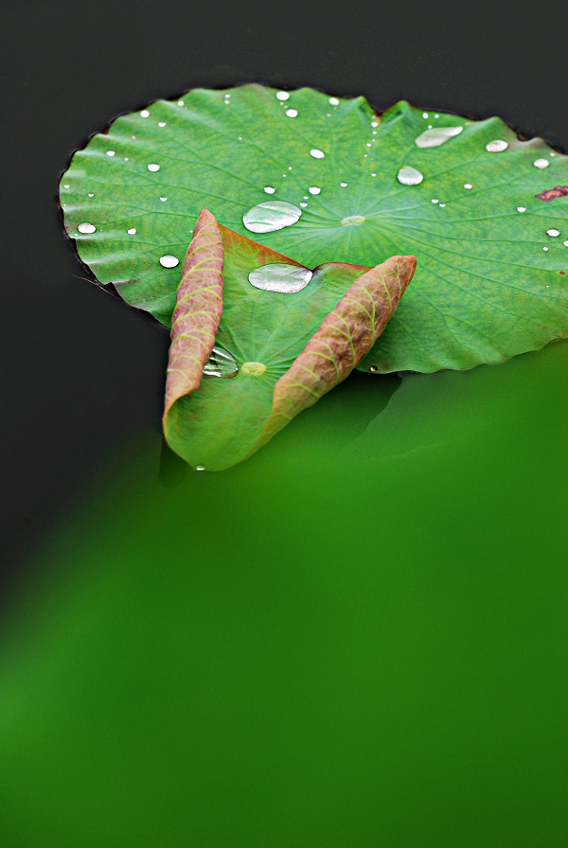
Measured point to point, the leaf with brown edge @ (264,341) and the small water bead @ (280,277) are 0.040 m apart.
As the crow flies, the spot at (15,503) to the spot at (67,717) is 0.187 m.
The depth of the leaf with brown edge @ (264,341) is 0.488 m.
For the spot at (59,230) versus the spot at (15,503), closer to the camera is the spot at (15,503).
From the camera's viewpoint, the farther of the small water bead @ (280,277) and the spot at (67,717) is the small water bead @ (280,277).
The spot at (276,166) appears at a camera distance of 0.571 m.
